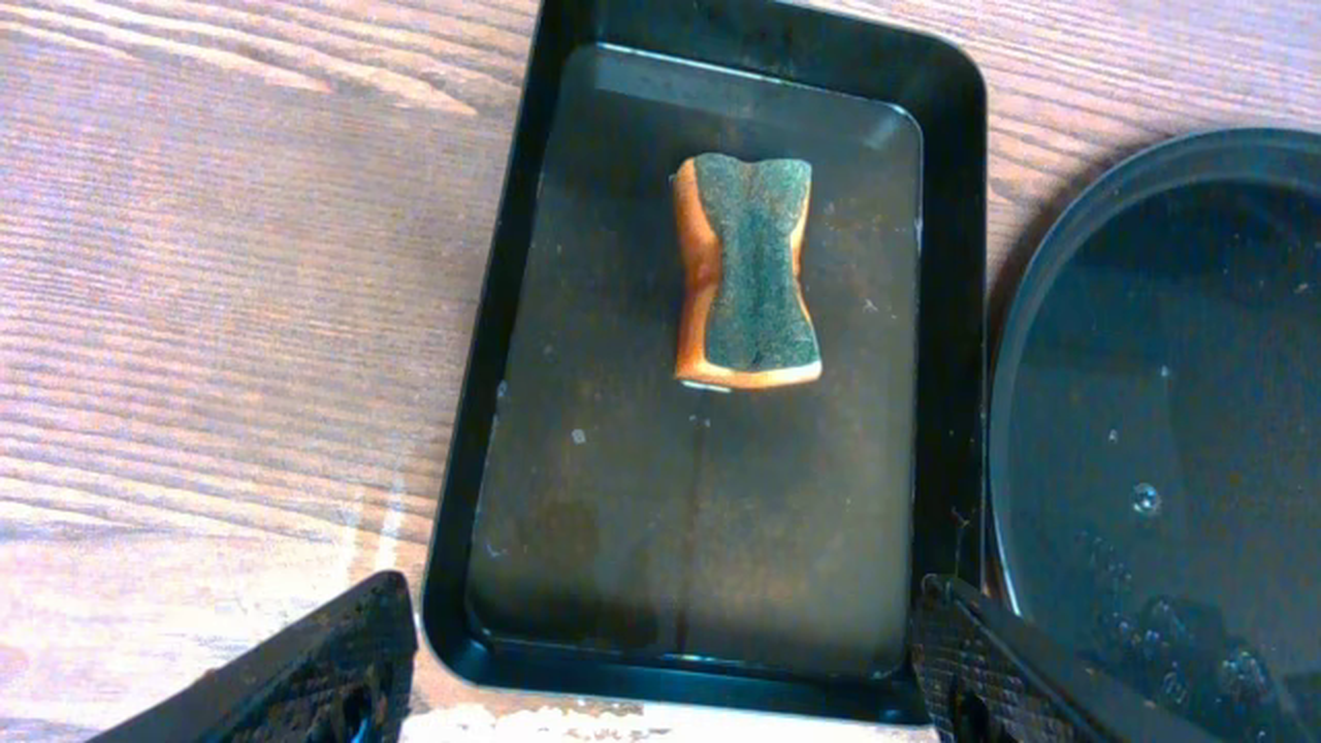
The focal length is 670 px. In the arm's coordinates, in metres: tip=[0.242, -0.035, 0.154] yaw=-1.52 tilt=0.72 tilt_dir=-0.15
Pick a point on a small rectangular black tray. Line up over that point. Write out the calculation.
Small rectangular black tray: pixel (630, 601)
Where the gripper would land: (589, 568)
Offset right in the picture ≈ 0.015 m
Offset up in the picture ≈ -0.012 m
Picture right, in the arm's axes = (cos(yaw), sin(yaw)) = (cos(-1.52), sin(-1.52)) = (0.051, -0.999)
Picture up, in the arm's axes = (-sin(yaw), cos(yaw)) = (0.999, 0.051)
Move = offset right * picture right + offset up * picture up = 0.015 * (0.051, -0.999) + (-0.012) * (0.999, 0.051) = (-0.011, -0.016) m
Target = tip + move = (0.242, -0.035) + (-0.011, -0.016) = (0.231, -0.051) m
Length of the move = sqrt((-0.011)^2 + (-0.016)^2) = 0.019 m
Lined up to begin with (within 0.02 m)? 0.019 < 0.02, so yes
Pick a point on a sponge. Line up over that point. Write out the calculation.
Sponge: pixel (750, 349)
Where the gripper would land: (589, 568)
Offset right in the picture ≈ 0.055 m
Offset up in the picture ≈ 0.079 m
Picture right, in the arm's axes = (cos(yaw), sin(yaw)) = (cos(-1.52), sin(-1.52)) = (0.051, -0.999)
Picture up, in the arm's axes = (-sin(yaw), cos(yaw)) = (0.999, 0.051)
Move = offset right * picture right + offset up * picture up = 0.055 * (0.051, -0.999) + 0.079 * (0.999, 0.051) = (0.082, -0.051) m
Target = tip + move = (0.242, -0.035) + (0.082, -0.051) = (0.324, -0.086) m
Length of the move = sqrt(0.082^2 + (-0.051)^2) = 0.097 m
Lined up to begin with (within 0.02 m)? 0.097 >= 0.02, so no
